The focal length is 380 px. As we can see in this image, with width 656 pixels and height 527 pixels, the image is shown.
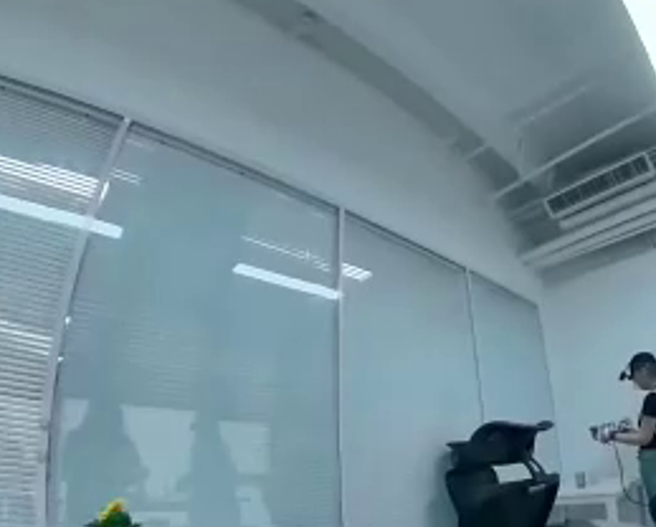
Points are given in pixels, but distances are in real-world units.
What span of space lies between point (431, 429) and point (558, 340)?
196.8cm

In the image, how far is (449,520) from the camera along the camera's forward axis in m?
1.668

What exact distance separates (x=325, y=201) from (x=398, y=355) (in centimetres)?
91.8

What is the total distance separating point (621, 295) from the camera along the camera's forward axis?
2741mm

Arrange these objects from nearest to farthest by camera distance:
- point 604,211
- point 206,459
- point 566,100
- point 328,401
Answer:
point 206,459
point 328,401
point 566,100
point 604,211

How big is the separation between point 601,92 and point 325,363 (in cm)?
281.0

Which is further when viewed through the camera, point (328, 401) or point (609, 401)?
point (609, 401)

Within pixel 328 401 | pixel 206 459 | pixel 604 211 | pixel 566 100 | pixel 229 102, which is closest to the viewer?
pixel 206 459

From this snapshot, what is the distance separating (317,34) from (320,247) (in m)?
1.584

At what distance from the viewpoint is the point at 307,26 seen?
8.015ft

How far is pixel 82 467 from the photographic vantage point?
1.025m

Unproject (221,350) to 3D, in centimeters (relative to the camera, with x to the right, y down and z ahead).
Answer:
(-41.4, 32.4, 145.6)

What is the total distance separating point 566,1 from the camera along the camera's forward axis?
190.7 centimetres

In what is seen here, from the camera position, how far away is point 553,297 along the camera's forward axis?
3276 millimetres

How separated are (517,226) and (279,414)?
3117mm

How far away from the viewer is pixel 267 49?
2.311 m

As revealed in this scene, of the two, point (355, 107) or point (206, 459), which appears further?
point (355, 107)

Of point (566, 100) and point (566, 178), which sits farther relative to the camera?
point (566, 178)

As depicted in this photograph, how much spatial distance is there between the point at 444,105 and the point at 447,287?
1.342 m

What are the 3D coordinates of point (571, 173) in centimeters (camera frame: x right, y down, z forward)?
(225.0, -94.5, 317.3)

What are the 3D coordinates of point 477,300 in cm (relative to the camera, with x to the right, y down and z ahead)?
(107.7, 25.1, 261.7)

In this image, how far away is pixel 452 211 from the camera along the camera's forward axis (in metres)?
2.848

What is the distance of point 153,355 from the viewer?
130.8cm
